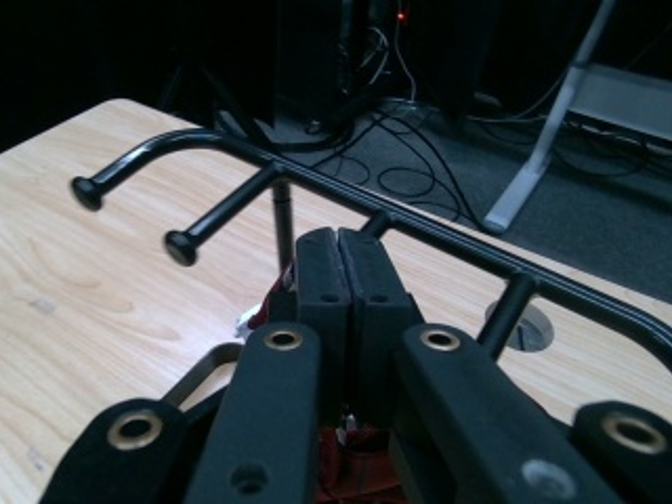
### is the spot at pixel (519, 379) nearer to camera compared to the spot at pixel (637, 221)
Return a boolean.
true

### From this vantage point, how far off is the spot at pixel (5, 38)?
roughly 823 millimetres

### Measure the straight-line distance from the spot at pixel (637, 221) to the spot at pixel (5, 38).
roughly 1714 millimetres

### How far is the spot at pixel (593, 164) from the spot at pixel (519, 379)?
roughly 1604 millimetres

